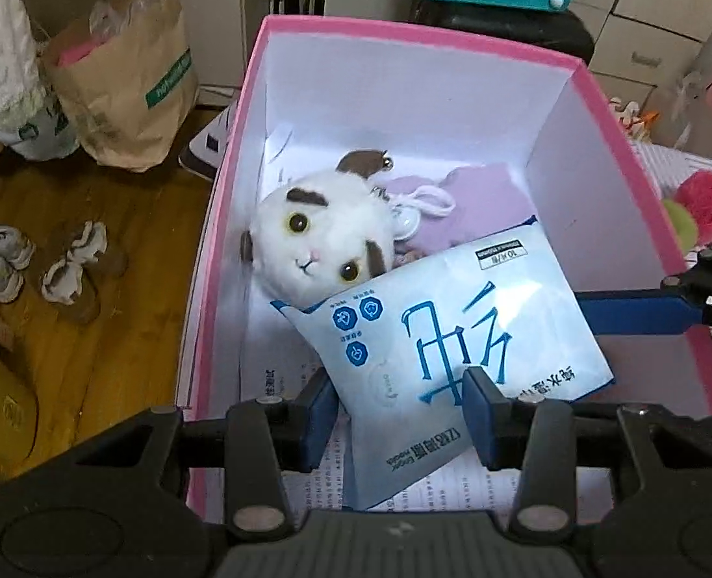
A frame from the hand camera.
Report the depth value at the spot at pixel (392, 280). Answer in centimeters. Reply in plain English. The camera sees the spot at pixel (392, 280) at a depth of 17.6 cm.
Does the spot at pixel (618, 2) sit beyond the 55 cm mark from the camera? Yes
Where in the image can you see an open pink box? (412, 33)
